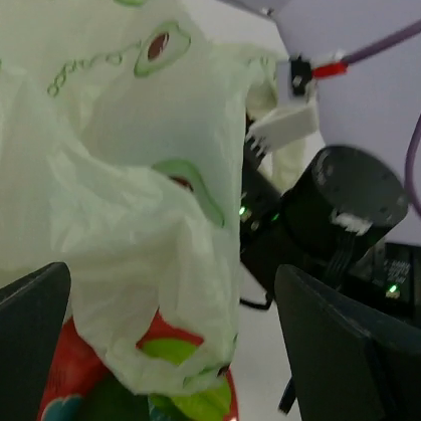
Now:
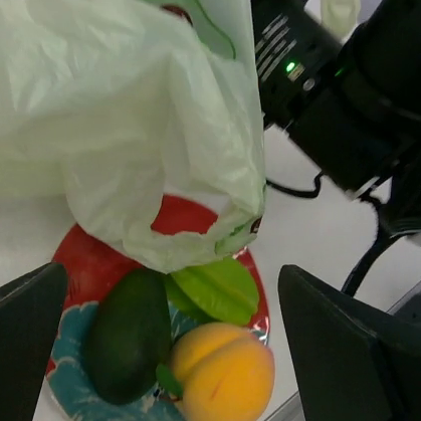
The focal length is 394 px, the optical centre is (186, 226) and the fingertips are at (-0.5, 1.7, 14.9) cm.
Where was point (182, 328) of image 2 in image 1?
out of view
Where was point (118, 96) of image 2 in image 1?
[136, 246]
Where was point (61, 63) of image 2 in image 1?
[95, 217]
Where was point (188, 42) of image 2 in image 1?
[195, 210]
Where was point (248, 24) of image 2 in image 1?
[236, 201]
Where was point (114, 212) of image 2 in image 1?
[106, 321]
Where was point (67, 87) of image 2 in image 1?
[98, 237]
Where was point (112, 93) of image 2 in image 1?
[132, 245]
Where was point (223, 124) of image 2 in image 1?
[211, 279]
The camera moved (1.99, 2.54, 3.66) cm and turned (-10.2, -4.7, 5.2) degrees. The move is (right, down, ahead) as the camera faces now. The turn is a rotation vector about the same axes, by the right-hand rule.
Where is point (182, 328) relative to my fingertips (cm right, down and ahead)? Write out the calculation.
Same point in image 1: out of view, so can't triangulate
Depth by eye ≈ 32.3 cm
Right of the camera = (x − centre x) × depth / focal length = (182 − 186) × 32.3 / 394 = -0.3 cm
Down from the camera = (y − centre y) × depth / focal length = (328 − 226) × 32.3 / 394 = 8.4 cm
Offset = (right, down, depth) − fingertips = (-0.3, 8.4, 32.3) − (-0.5, 1.7, 14.9) = (0.2, 6.7, 17.4) cm
Between the fingers? no
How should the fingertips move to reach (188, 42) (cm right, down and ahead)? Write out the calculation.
Same point in image 1: (195, 210)
Lens distortion: small
With the camera's turn undone = (195, 210) rotated by (10.2, 4.7, -5.2) degrees = (223, 136)
Parallax in y = 136 − 42 = 94 px
Pixels from centre = 136 − 226 = -90 px
Depth = (focal length × move down − pixels from centre × move ahead) / parallax = (394 × 2.54 − (-90) × 3.66) / 94 = (1000.76 − (-329.4)) / 94 = 1330.16 / 94 = 14.2 cm
Right of the camera = (x − centre x) × depth / focal length = (188 − 186) × 14.2 / 394 = 0.1 cm
Down from the camera = (y − centre y) × depth / focal length = (42 − 226) × 14.2 / 394 = -6.6 cm
Offset = (right, down, depth) − fingertips = (0.1, -6.6, 14.2) − (-0.5, 1.7, 14.9) = (0.6, -8.3, -0.7) cm
Between the fingers? no
